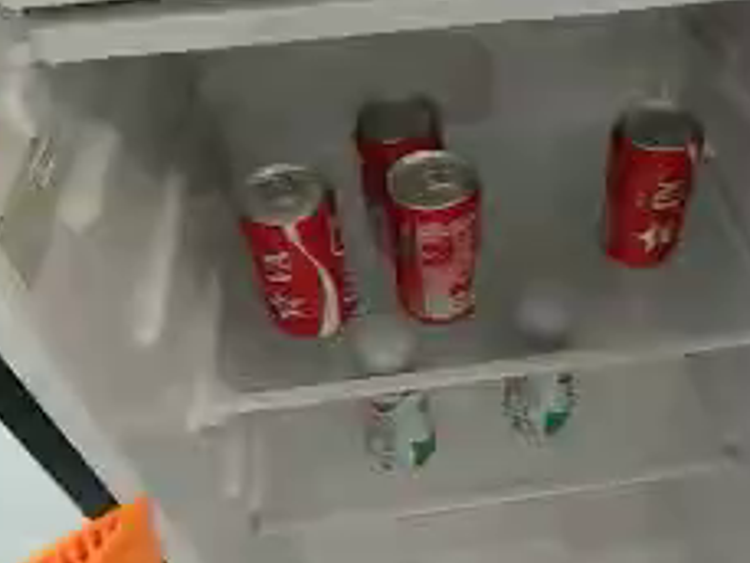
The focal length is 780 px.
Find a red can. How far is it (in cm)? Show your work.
Pixel: (286, 207)
Opposite edges: (274, 165), (324, 334)
Size in pixels = √((324 - 274)² + (334 - 165)²) = 176 px
True size ≈ 10.8 cm
Distance from the camera = focal length · true size / size in pixels = 780 · 10.8 / 176 = 47.9 cm
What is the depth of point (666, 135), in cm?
47.9
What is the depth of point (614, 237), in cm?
53.4
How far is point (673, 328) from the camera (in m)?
0.52
